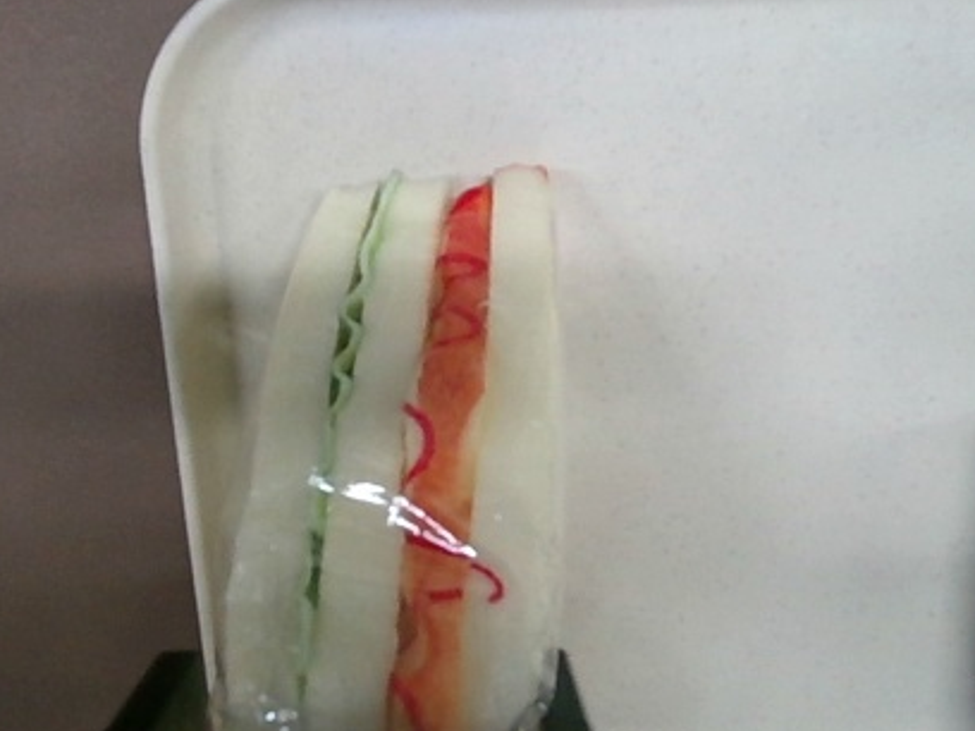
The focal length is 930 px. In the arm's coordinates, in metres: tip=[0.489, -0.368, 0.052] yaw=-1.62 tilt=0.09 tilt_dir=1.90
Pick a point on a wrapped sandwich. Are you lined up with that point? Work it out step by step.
Wrapped sandwich: at (402, 572)
Going straight down, the gripper lands at: (409, 691)
Gap right in the image ≈ 0.002 m
Gap up in the image ≈ 0.028 m
Image right, in the arm's axes = (cos(yaw), sin(yaw)) = (cos(-1.62), sin(-1.62)) = (-0.049, -0.999)
Image up, in the arm's axes = (-sin(yaw), cos(yaw)) = (0.999, -0.049)
Move = gap right × image right + gap up × image up = 0.002 × (-0.049, -0.999) + 0.028 × (0.999, -0.049) = (0.028, -0.003) m
Target = tip + move = (0.489, -0.368) + (0.028, -0.003) = (0.517, -0.371) m
Length of the move = √(0.028² + (-0.003)²) = 0.028 m
Lined up (within 0.02 m)? 0.028 ≥ 0.02, so no
